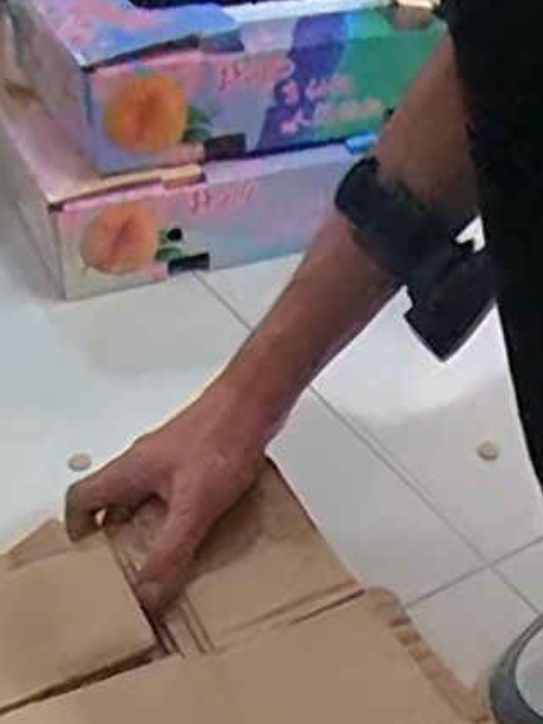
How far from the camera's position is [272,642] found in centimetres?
46.5

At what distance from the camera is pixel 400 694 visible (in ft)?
1.452

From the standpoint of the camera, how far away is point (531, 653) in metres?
0.511

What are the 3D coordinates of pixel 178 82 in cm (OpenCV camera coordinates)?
(-7.2, -21.6, 78.7)

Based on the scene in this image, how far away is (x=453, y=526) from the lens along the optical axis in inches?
27.63

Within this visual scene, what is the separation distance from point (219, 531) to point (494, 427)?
0.277m

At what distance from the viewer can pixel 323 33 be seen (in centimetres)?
83.1

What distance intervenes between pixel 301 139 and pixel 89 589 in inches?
19.48

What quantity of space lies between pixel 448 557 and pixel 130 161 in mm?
392

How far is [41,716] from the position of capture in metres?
0.434

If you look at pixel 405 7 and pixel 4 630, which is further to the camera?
pixel 405 7

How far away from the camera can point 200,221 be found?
33.72 inches

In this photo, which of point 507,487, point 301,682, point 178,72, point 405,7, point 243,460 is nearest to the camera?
point 301,682

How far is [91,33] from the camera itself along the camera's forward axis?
0.774 metres

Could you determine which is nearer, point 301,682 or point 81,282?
point 301,682

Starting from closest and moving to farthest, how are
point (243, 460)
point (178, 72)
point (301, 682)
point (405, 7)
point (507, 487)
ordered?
point (301, 682)
point (243, 460)
point (507, 487)
point (178, 72)
point (405, 7)

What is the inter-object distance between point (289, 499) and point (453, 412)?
8.78 inches

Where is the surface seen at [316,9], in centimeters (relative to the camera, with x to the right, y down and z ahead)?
(3.8, -29.4, 85.2)

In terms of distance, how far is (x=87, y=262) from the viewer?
0.820 metres

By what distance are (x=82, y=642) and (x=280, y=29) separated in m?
0.524

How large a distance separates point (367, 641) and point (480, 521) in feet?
0.837

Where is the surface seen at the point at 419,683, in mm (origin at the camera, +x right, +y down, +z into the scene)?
(67, 146, 447)

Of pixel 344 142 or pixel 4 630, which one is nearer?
pixel 4 630
